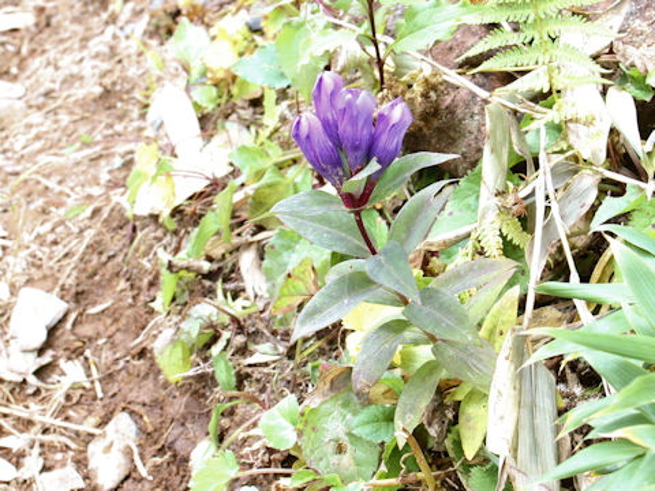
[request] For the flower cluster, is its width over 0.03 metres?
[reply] Yes.
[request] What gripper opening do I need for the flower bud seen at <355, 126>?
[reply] 0.017 metres.
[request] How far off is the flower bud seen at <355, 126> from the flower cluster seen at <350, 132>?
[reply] 0.005 metres.
